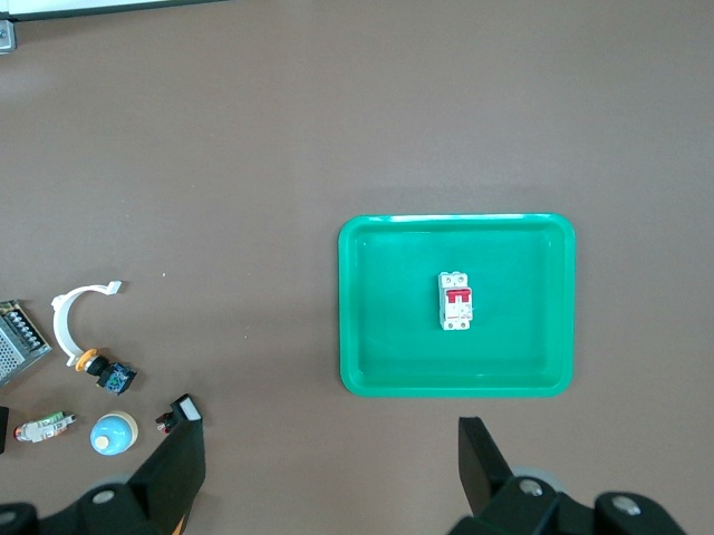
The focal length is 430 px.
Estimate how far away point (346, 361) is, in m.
0.63
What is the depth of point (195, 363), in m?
0.67
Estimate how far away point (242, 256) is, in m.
0.65
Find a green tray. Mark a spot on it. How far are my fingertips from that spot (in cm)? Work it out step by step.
Where the fingertips would meet: pixel (331, 426), depth ≈ 16.4 cm
Green tray: pixel (517, 256), depth ≈ 63.1 cm
Ahead = object depth − fingertip depth = 63.1 − 16.4 = 46.7 cm
Right of the fingertips ≈ 24.1 cm
Down from the fingertips ≈ -7.8 cm
Straight-line distance = √(ahead² + right² + down²) = √(46.7² + 24.1² + (-7.8)²) = 53.1 cm
